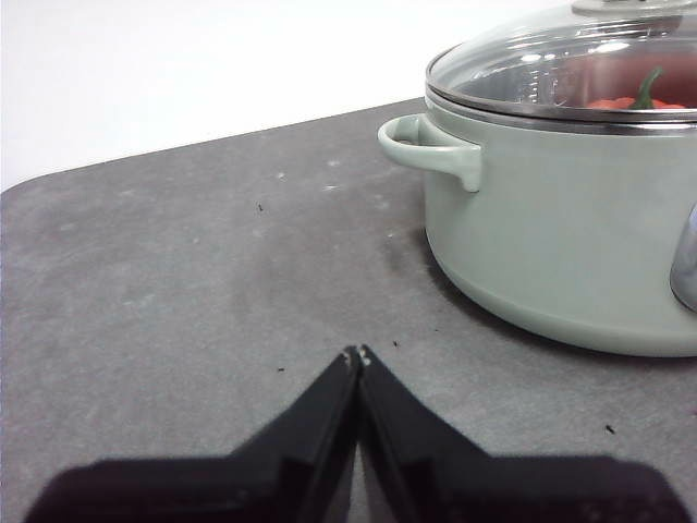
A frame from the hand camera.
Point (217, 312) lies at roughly 37.3 centimeters from the camera.
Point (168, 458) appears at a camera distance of 26.6 centimeters.
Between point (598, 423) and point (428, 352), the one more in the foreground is point (598, 423).
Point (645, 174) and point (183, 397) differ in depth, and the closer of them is point (645, 174).
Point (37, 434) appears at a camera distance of 29.3 centimeters.
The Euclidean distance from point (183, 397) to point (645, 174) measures 27.1 centimeters.
